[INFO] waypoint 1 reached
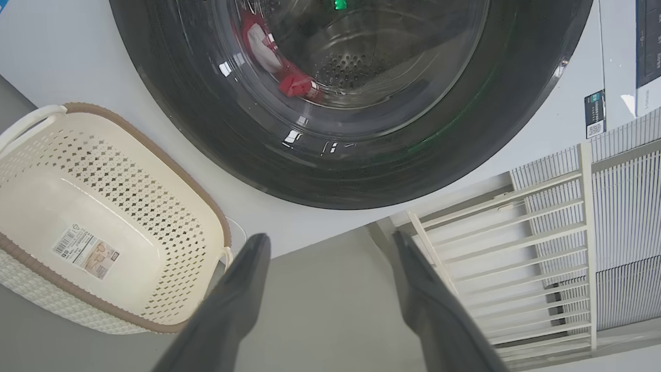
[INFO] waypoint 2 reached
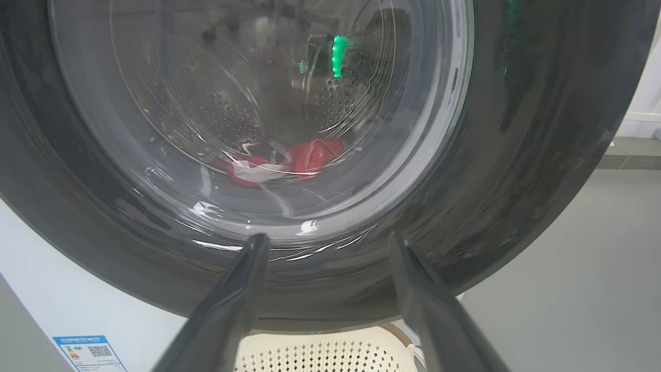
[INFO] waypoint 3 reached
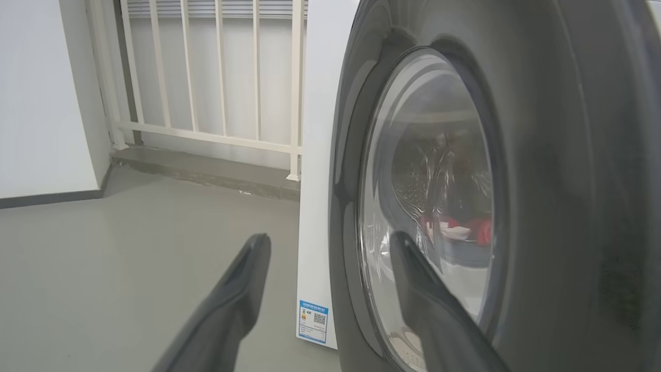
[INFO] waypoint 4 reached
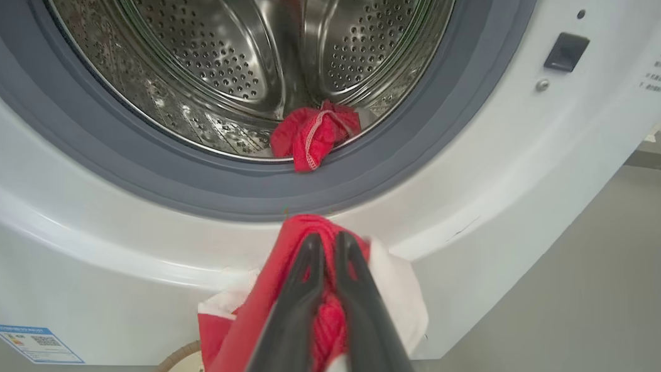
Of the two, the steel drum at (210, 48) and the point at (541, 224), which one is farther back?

the steel drum at (210, 48)

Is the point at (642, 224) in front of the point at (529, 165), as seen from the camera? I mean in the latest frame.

no

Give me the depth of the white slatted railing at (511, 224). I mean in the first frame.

172.6 cm

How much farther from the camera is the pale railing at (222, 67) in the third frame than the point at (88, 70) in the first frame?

99.5 cm

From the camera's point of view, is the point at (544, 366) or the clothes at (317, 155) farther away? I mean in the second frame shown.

the point at (544, 366)

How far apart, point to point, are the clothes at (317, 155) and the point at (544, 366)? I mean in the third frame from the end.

59.4 cm

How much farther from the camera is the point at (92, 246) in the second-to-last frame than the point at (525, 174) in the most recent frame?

80.7 cm

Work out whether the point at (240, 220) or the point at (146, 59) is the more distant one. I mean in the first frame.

the point at (240, 220)

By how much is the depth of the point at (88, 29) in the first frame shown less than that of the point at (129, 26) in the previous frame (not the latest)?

107.9 cm

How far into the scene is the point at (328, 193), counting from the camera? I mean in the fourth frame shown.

26.2 cm

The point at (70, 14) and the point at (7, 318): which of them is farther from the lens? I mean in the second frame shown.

the point at (7, 318)

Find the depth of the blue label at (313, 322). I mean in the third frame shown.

67.4 cm

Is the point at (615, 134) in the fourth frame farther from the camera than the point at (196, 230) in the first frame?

no

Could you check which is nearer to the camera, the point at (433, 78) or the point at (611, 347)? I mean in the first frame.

the point at (433, 78)

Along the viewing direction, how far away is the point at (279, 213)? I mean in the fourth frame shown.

27.2 cm

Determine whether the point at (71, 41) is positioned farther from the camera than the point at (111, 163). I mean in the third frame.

no

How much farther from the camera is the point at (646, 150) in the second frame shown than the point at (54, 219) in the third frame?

21.8 cm

